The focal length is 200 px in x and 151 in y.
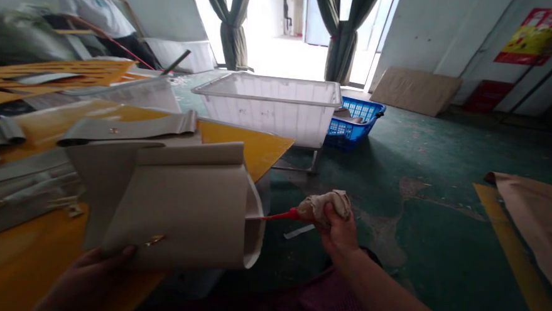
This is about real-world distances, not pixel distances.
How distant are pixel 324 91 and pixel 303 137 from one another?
0.511 meters

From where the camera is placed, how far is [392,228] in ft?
3.362

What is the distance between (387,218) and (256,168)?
3.103 ft

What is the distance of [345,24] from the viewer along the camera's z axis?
2.594 metres

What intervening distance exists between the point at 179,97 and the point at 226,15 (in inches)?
83.46

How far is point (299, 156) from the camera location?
1.586 metres

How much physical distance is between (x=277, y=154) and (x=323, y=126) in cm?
46.9

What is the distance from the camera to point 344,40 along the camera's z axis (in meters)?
2.777

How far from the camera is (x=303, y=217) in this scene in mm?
391

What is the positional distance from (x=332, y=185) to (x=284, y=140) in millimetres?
785

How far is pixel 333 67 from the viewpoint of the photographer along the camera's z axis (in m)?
3.151

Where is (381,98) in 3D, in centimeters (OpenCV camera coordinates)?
(165.4, -118.8, 285.8)

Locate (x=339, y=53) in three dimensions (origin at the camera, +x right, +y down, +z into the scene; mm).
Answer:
(997, -2149, 2934)

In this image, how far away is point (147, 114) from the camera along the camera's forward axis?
0.897 m

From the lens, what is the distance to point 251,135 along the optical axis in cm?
77.1

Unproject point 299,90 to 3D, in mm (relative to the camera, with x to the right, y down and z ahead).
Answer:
(156, -587, 1313)

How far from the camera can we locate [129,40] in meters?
3.034

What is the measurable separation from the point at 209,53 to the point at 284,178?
4.503m
